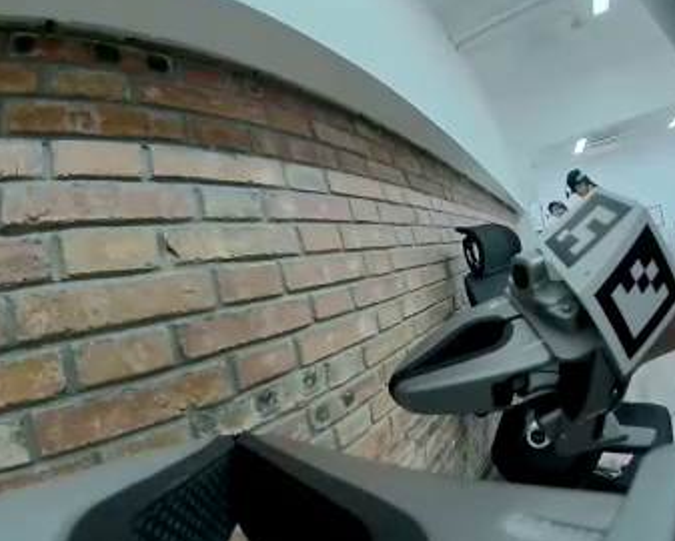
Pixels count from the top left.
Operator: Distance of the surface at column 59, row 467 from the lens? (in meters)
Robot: Approximately 0.170 m.
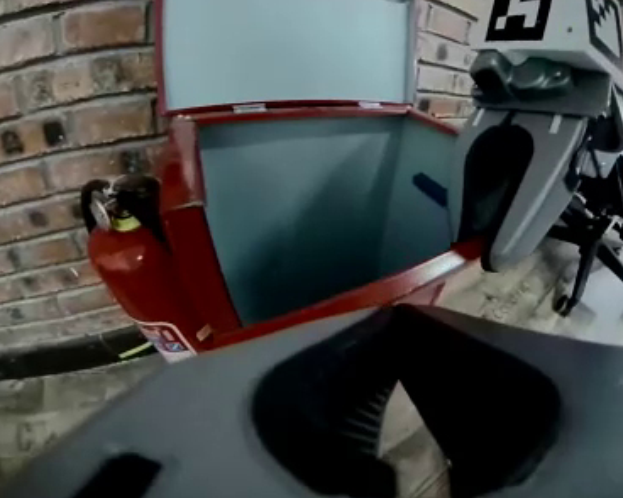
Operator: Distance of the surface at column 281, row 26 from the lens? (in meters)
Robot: Approximately 0.248 m.
